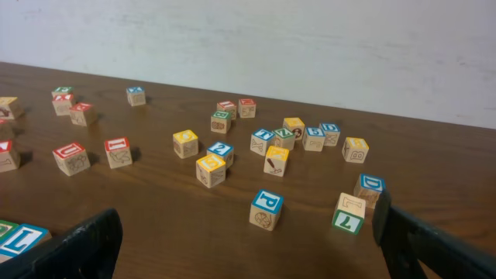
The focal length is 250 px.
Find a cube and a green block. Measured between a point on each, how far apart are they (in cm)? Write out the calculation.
Cube: at (266, 208), depth ≈ 27.6 cm
Green block: at (346, 221), depth ≈ 28.8 cm
Gap across the image ≈ 9.6 cm
Depth gap = 28.8 - 27.6 = 1.2 cm
Total distance = sqrt(gap across the image^2 + depth gap^2) = sqrt(9.6^2 + 1.2^2) = 9.7 cm
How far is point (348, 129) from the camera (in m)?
0.509
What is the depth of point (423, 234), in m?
0.070
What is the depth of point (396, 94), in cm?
52.9
